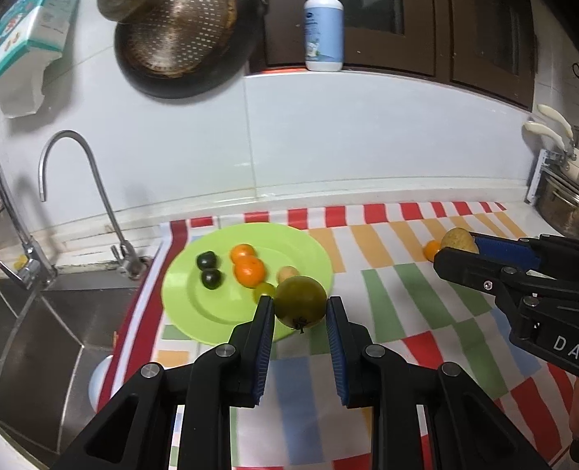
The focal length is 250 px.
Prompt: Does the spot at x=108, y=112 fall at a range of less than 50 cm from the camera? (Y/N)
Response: Y

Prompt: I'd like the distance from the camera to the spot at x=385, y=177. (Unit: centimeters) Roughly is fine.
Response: Roughly 43 cm from the viewpoint.

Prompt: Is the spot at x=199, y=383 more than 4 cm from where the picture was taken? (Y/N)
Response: Y

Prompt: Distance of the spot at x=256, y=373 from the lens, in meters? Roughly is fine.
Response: Maybe 0.08 m.

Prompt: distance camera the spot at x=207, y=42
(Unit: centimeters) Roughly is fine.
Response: Close to 24 cm.

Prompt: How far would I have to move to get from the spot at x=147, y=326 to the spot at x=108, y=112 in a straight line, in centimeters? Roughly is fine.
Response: Somewhere around 34 cm.

